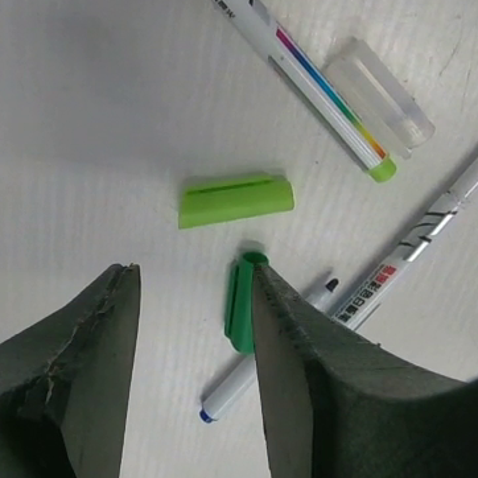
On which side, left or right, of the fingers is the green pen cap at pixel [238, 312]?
Right.
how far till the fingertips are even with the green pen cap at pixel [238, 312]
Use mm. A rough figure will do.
18 mm.
